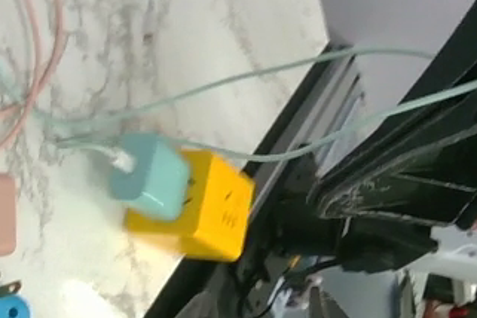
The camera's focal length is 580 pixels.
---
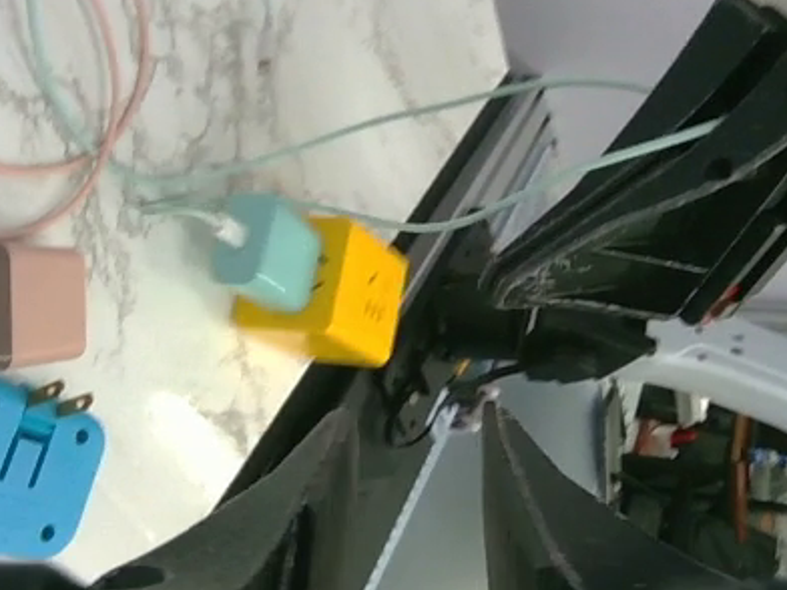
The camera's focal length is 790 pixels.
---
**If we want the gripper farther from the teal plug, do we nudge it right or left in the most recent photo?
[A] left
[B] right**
[B] right

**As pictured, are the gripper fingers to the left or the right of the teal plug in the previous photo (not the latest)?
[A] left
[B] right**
[B] right

